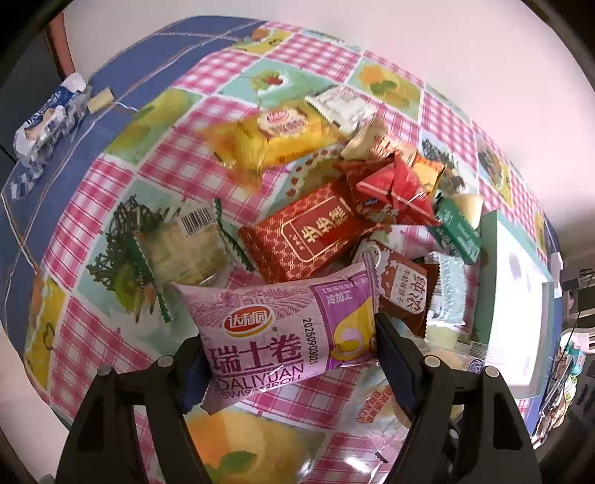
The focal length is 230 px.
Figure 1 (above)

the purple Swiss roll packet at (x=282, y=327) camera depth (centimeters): 8.2
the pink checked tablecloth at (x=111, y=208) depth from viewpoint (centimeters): 14.6
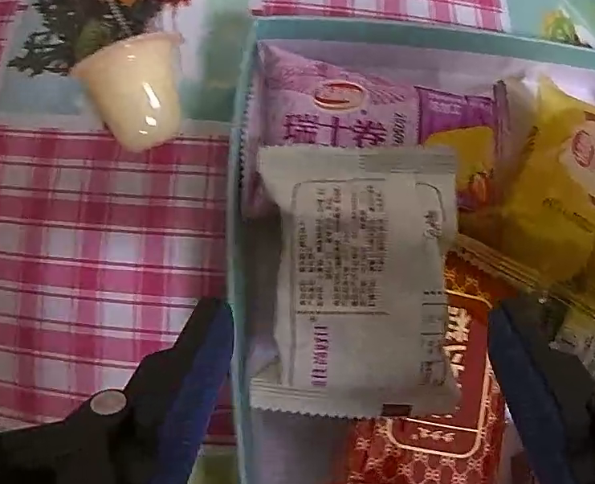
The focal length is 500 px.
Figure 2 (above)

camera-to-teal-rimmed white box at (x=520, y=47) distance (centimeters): 18.5
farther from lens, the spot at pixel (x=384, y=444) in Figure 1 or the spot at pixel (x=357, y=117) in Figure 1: spot at pixel (x=357, y=117) in Figure 1
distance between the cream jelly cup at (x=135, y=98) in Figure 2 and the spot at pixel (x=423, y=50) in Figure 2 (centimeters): 11.5
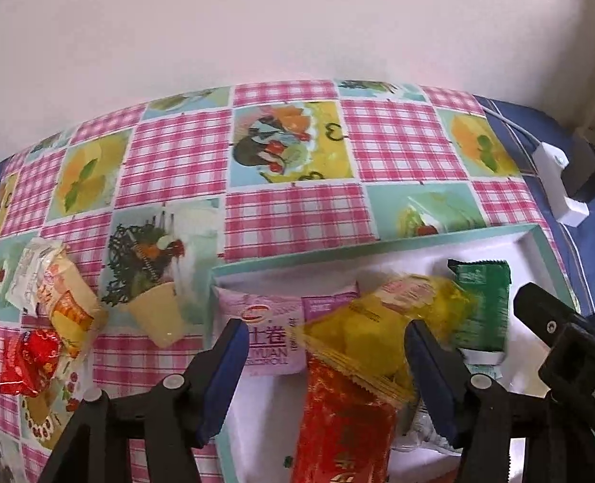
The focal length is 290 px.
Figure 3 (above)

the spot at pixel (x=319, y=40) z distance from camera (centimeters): 29.0
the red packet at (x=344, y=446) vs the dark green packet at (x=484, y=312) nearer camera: red packet
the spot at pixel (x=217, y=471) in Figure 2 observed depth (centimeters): 17.1
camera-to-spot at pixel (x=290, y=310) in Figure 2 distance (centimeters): 14.6
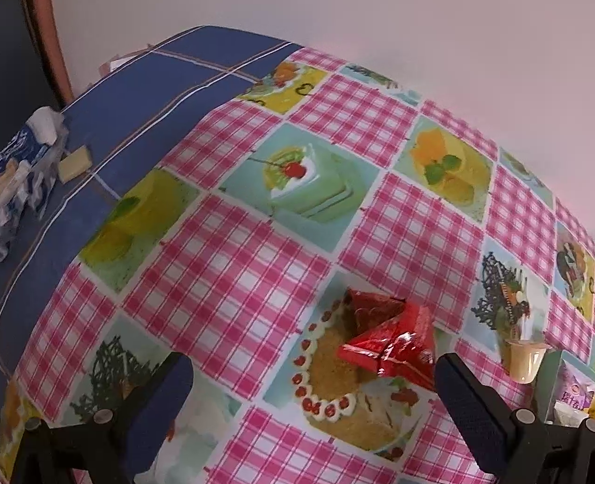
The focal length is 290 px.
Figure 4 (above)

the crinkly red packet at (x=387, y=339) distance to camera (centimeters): 15.1
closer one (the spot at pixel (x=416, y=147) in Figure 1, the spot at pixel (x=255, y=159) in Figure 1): spot at pixel (x=255, y=159) in Figure 1
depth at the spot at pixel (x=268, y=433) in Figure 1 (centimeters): 13.1
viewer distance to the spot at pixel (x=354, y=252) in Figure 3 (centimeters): 20.2
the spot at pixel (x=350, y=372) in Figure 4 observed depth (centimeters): 18.5
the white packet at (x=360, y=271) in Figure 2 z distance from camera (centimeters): 14.3
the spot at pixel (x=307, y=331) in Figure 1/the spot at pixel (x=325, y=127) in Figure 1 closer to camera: spot at pixel (x=307, y=331) in Figure 1
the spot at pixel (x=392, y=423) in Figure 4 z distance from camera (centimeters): 16.9
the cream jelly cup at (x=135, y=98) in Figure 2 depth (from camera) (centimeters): 16.1
